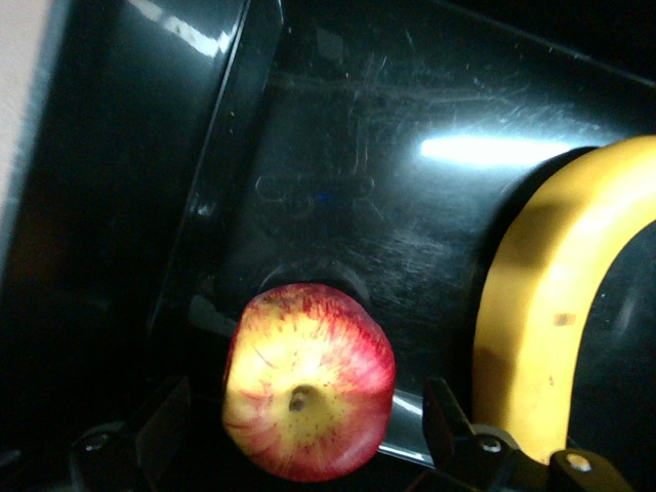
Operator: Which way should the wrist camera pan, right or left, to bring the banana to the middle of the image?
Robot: right
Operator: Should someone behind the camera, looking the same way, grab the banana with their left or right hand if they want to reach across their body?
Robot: left
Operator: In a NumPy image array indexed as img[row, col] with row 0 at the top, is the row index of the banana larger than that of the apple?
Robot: no
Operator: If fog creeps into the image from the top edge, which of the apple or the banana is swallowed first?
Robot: the banana
